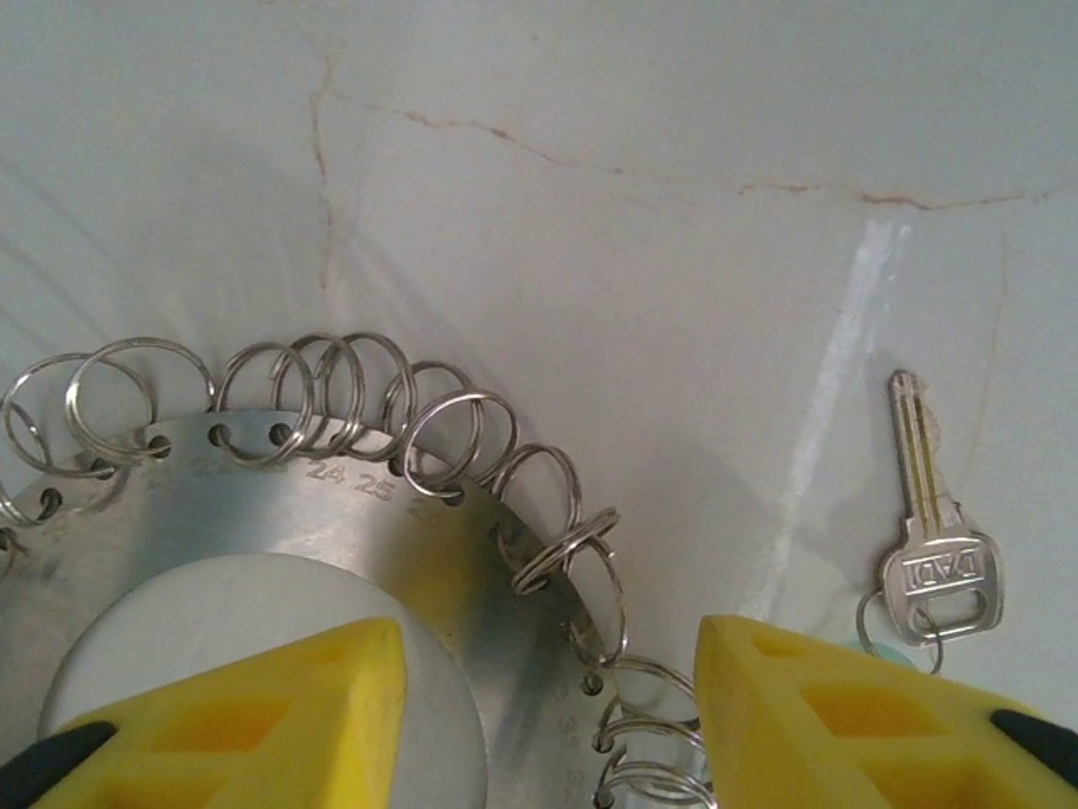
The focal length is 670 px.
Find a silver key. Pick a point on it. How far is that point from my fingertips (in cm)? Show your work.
Where the fingertips would meet: pixel (551, 650), depth ≈ 9.4 cm
Silver key: pixel (945, 557), depth ≈ 12.7 cm
Ahead = object depth − fingertip depth = 12.7 − 9.4 = 3.3 cm
Right of the fingertips ≈ 7.7 cm
Down from the fingertips ≈ -0.5 cm
Total distance = √(ahead² + right² + down²) = √(3.3² + 7.7² + (-0.5)²) = 8.4 cm
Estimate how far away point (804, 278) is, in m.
0.13
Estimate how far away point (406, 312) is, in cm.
12.6
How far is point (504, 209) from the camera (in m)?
0.12
